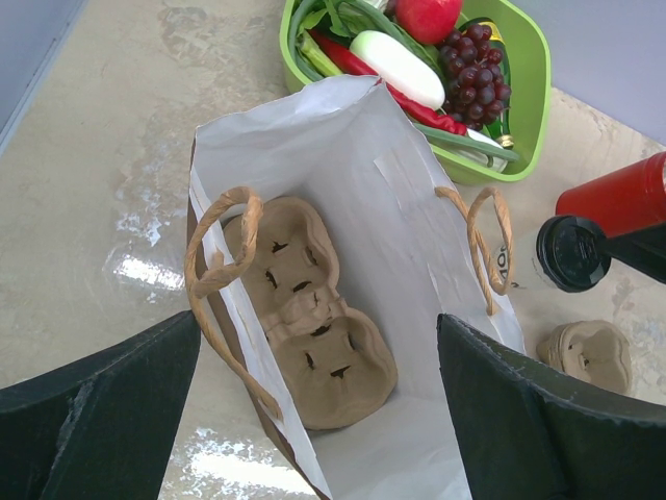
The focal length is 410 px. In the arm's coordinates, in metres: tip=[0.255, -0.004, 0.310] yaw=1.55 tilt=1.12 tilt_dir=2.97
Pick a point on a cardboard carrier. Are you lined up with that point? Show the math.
Cardboard carrier: pixel (311, 314)
Going straight down, the gripper lands at: (239, 345)
Gap right in the picture ≈ 0.047 m
Gap up in the picture ≈ 0.022 m
Picture right, in the arm's axes = (cos(yaw), sin(yaw)) = (cos(1.55), sin(1.55)) = (0.021, 1.000)
Picture up, in the arm's axes = (-sin(yaw), cos(yaw)) = (-1.000, 0.021)
Move = gap right × picture right + gap up × picture up = 0.047 × (0.021, 1.000) + 0.022 × (-1.000, 0.021) = (-0.021, 0.047) m
Target = tip + move = (0.255, -0.004) + (-0.021, 0.047) = (0.234, 0.043) m
Length of the move = √((-0.021)² + 0.047²) = 0.051 m
Lined up (within 0.02 m)? 0.051 ≥ 0.02, so no
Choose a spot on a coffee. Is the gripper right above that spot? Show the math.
Coffee: pixel (572, 252)
Going straight down, the gripper lands at: (239, 345)
Gap right in the picture ≈ 0.337 m
Gap up in the picture ≈ 0.098 m
Picture right, in the arm's axes = (cos(yaw), sin(yaw)) = (cos(1.55), sin(1.55)) = (0.021, 1.000)
Picture up, in the arm's axes = (-sin(yaw), cos(yaw)) = (-1.000, 0.021)
Move = gap right × picture right + gap up × picture up = 0.337 × (0.021, 1.000) + 0.098 × (-1.000, 0.021) = (-0.091, 0.339) m
Target = tip + move = (0.255, -0.004) + (-0.091, 0.339) = (0.164, 0.335) m
Length of the move = √((-0.091)² + 0.339²) = 0.351 m
Lined up (within 0.02 m)? 0.351 ≥ 0.02, so no
